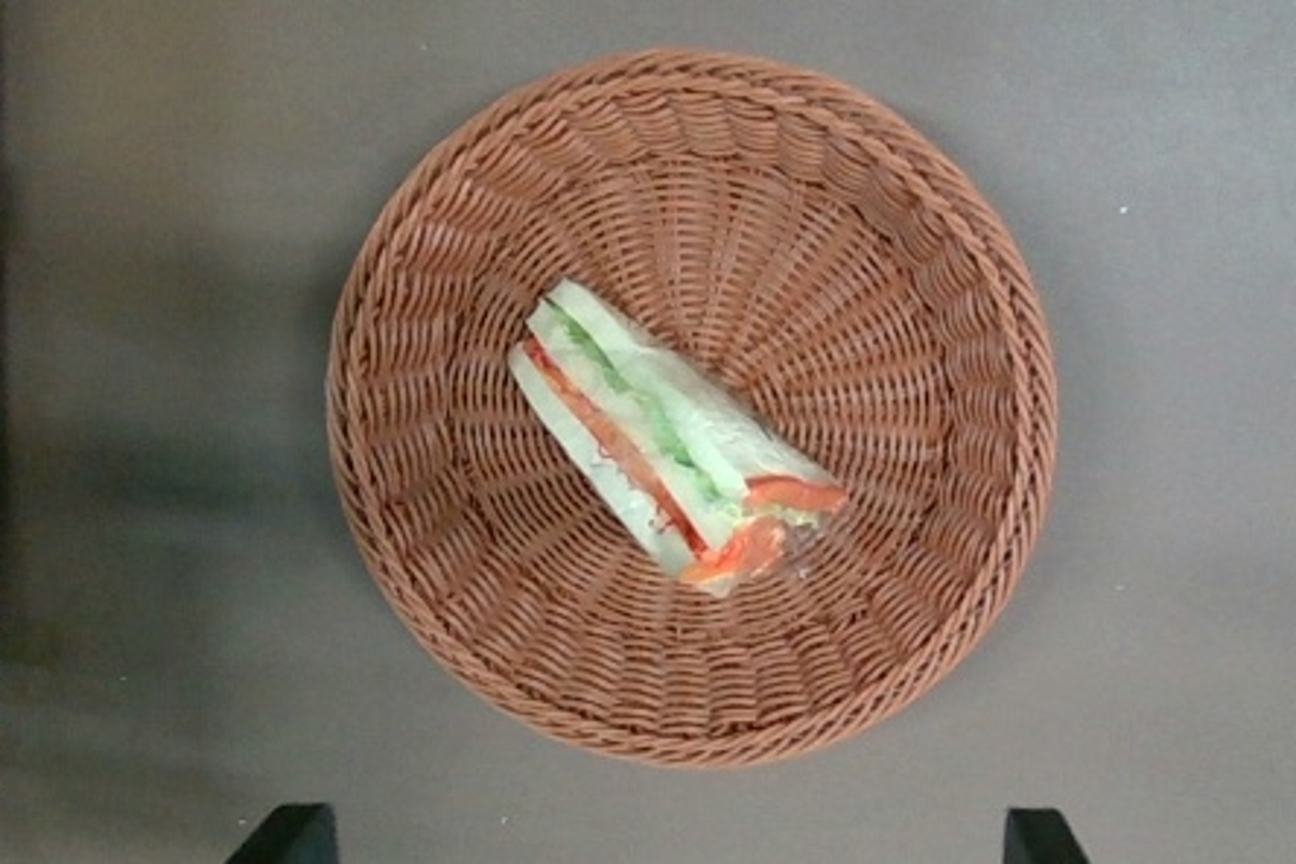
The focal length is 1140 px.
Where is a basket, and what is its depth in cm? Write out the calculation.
Position in the image: (739, 199)
Edge pixels: (331, 369), (1051, 449)
Apparent span = sqrt((1051 - 331)^2 + (449 - 369)^2) = 724 px
Real span ≈ 29.0 cm
Depth = focal length * real span / apparent span = 1140 * 29.0 / 724 = 45.7 cm
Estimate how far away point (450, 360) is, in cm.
49.5
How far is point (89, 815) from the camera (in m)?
0.573
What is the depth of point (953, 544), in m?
0.482
